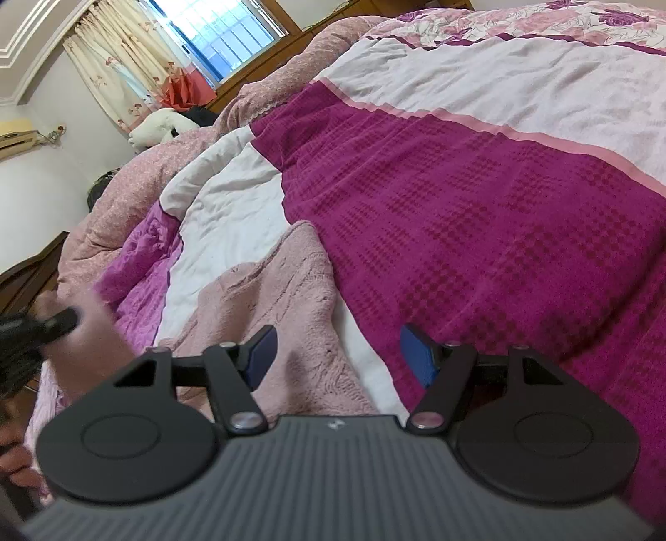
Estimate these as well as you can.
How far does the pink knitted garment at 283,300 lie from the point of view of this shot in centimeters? approximately 22.8 centimetres
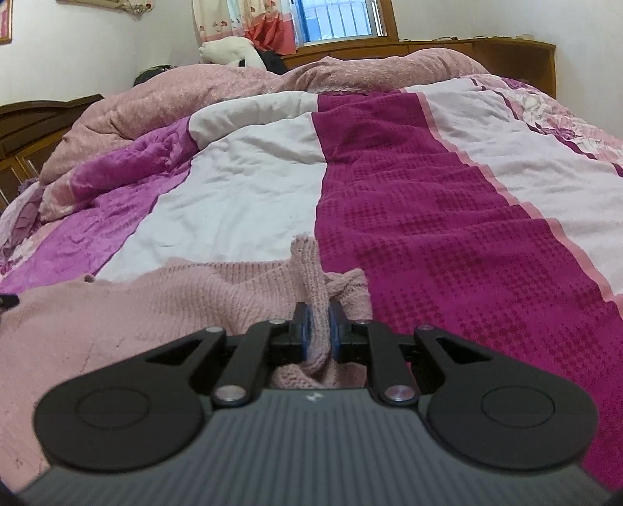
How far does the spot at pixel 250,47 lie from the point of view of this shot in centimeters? approximately 179.6 centimetres
